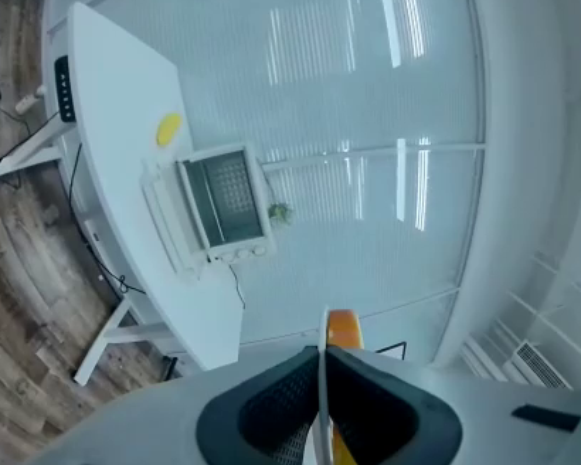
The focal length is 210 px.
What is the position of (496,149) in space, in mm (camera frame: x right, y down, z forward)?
(1327, -567, 987)

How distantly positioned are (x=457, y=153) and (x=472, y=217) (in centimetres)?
50.7

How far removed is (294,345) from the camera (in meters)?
1.482

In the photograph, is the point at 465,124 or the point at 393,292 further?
the point at 393,292

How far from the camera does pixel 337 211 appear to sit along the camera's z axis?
1099 millimetres

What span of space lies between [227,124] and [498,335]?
141.83 inches

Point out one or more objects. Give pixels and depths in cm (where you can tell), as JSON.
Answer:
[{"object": "thin plate", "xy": [320, 366], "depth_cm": 9.2}, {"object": "toast", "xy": [342, 329]}]

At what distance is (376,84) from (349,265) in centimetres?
99.4

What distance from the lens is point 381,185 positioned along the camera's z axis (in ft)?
3.470

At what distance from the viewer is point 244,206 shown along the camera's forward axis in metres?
0.803

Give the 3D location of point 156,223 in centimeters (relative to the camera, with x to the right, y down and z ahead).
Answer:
(-35.7, -2.6, 52.9)

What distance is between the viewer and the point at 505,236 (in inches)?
50.22

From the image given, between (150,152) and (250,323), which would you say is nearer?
(150,152)

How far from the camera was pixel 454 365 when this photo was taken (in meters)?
2.080

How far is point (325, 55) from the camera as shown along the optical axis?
796mm

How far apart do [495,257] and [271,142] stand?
198.4 cm

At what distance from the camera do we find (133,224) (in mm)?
446

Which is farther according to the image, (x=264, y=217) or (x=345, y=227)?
(x=345, y=227)
